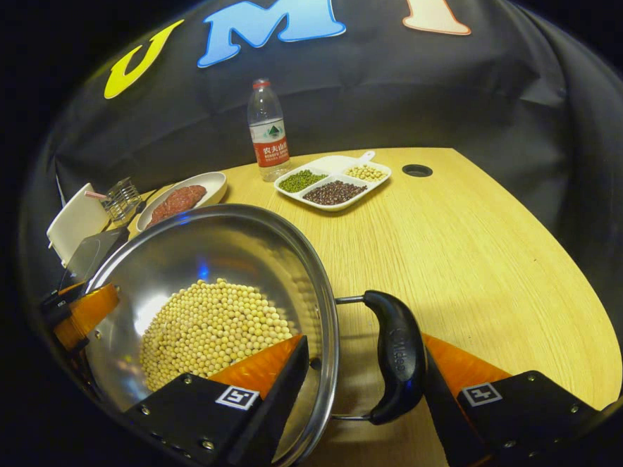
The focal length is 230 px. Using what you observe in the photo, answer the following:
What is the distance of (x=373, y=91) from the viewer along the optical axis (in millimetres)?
389

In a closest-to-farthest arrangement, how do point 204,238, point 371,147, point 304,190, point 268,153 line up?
1. point 204,238
2. point 304,190
3. point 268,153
4. point 371,147

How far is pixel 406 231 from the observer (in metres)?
0.231

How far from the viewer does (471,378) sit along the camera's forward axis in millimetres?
60

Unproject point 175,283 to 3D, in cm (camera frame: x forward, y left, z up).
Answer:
(21.8, 15.7, -6.0)

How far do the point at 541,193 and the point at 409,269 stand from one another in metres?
0.565

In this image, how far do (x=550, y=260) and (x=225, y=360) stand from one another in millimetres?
337

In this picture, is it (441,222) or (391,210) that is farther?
(391,210)

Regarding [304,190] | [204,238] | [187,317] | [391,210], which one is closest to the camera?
[187,317]

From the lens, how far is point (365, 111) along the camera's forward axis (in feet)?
1.397

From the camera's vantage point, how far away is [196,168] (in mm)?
551

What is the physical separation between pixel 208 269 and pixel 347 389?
18.4cm

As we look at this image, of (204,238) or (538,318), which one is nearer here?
(538,318)

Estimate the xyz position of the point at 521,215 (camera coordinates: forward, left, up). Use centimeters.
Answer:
(20.5, -27.7, 3.3)

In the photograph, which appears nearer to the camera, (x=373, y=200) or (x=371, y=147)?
(x=373, y=200)

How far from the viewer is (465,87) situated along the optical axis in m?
0.322

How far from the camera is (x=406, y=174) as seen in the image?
0.349 m

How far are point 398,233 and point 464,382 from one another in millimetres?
190

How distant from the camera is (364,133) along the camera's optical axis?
1.518 ft

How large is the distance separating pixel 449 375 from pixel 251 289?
0.576 feet

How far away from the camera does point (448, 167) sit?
1.156ft

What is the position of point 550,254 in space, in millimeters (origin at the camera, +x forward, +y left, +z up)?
(144, -261, -22)

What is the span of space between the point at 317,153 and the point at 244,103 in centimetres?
23.3
